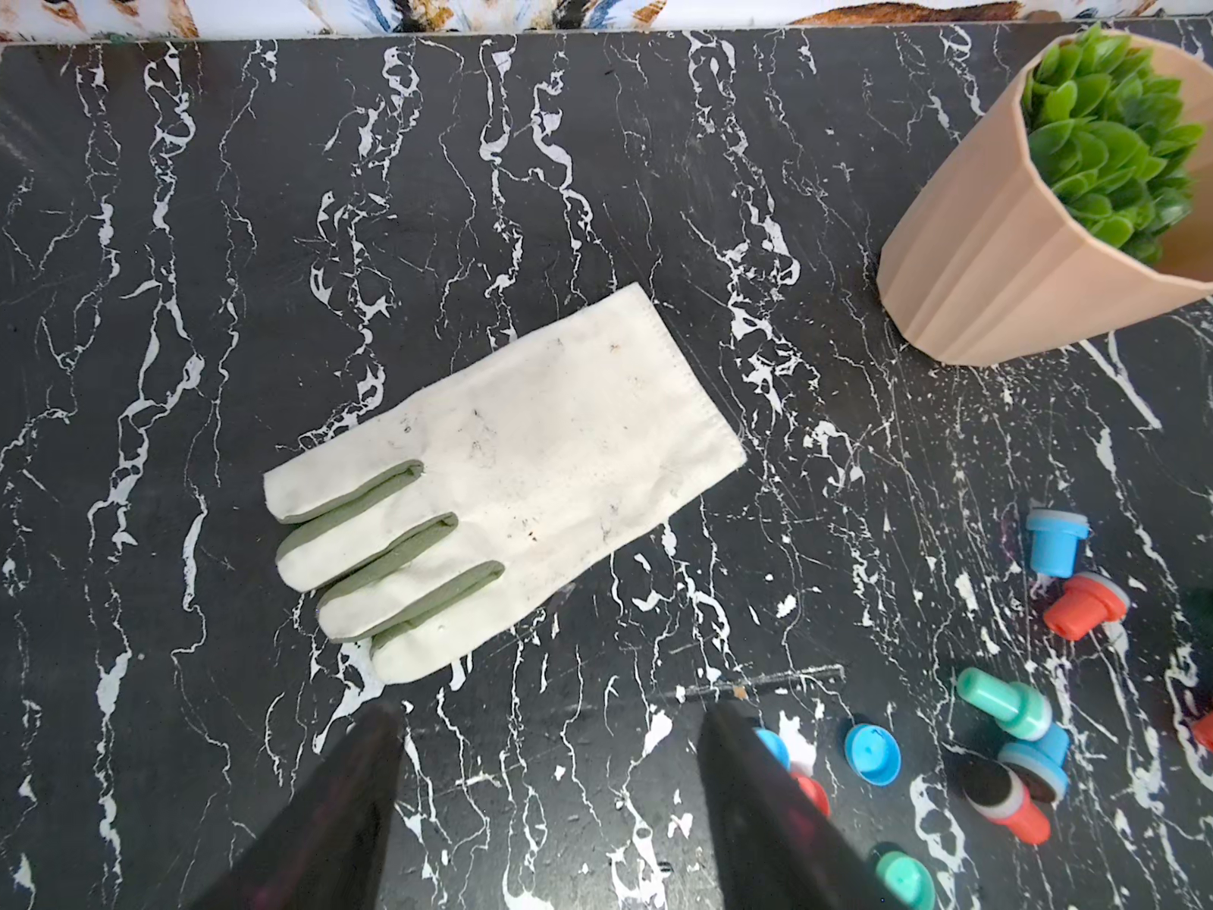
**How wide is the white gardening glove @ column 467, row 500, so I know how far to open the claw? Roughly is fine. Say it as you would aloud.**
thirteen centimetres

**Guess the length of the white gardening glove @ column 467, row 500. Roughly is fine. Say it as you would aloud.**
twenty-four centimetres

